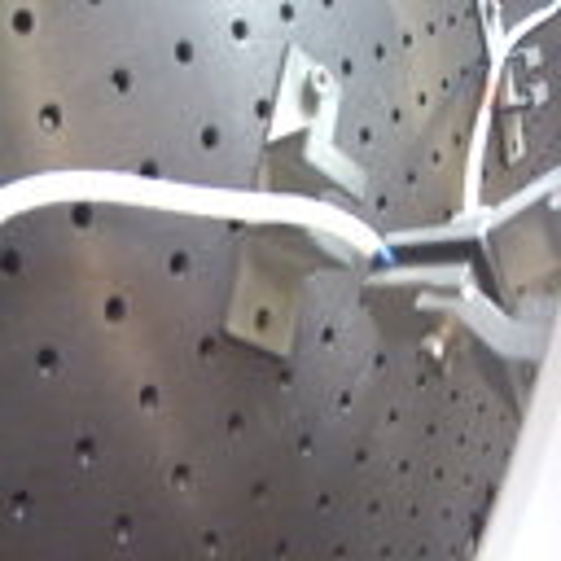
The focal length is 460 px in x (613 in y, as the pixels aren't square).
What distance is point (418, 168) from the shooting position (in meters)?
0.220

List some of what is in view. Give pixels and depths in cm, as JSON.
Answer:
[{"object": "fixture", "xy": [265, 295], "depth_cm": 16.4}]

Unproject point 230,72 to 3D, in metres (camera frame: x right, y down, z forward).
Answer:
(-0.019, -0.056, 0.156)

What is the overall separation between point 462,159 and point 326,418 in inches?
5.53

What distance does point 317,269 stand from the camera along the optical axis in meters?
0.166

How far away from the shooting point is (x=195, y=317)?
0.494ft

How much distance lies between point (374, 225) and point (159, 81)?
10.5 centimetres

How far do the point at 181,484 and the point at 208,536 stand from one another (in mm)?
23

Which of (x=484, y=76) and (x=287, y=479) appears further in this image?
(x=484, y=76)

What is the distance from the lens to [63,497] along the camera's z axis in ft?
0.406

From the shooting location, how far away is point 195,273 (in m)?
0.150

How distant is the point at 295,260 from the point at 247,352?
3.0cm

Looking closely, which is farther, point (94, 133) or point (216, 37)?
point (216, 37)

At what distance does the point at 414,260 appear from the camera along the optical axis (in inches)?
5.19

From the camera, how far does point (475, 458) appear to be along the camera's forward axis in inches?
10.46

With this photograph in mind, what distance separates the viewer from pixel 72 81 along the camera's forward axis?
0.404ft

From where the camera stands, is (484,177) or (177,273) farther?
(484,177)

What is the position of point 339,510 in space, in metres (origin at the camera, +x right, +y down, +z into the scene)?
(0.024, 0.075, 0.194)
